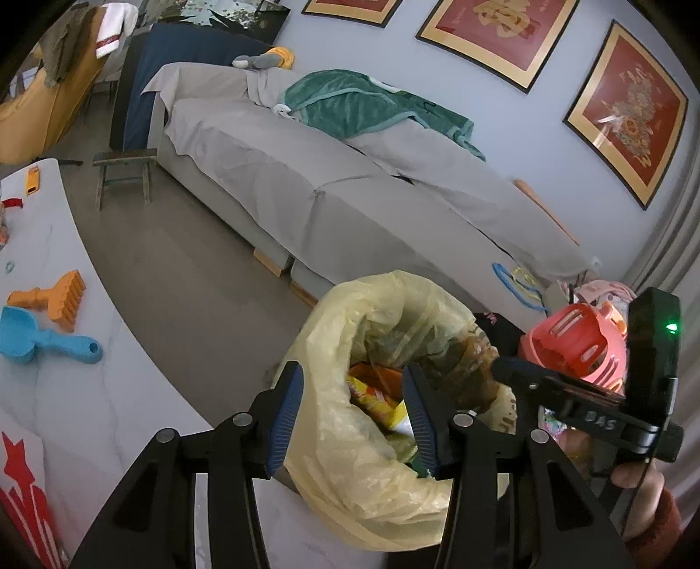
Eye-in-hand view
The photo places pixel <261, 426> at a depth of 7.4 cm.
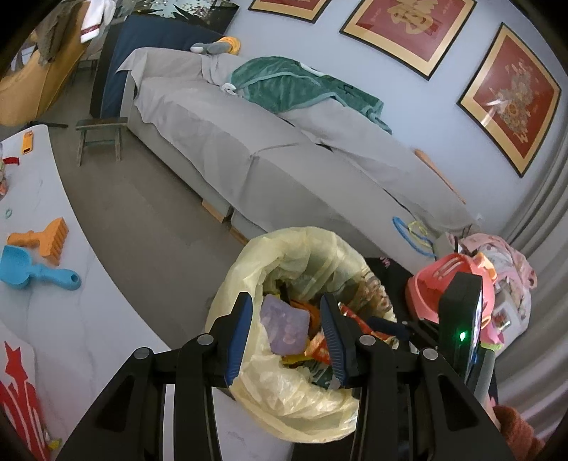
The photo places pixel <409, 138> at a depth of 110.5 cm.
